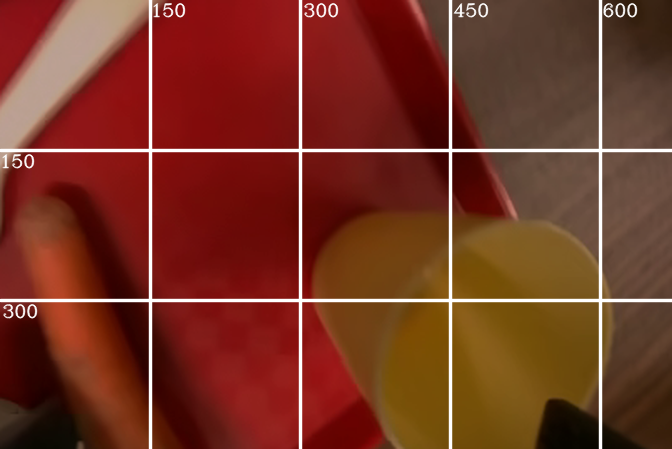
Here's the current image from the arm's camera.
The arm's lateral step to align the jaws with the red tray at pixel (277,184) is 13 mm to the left.
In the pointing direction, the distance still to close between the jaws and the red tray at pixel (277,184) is 123 mm.
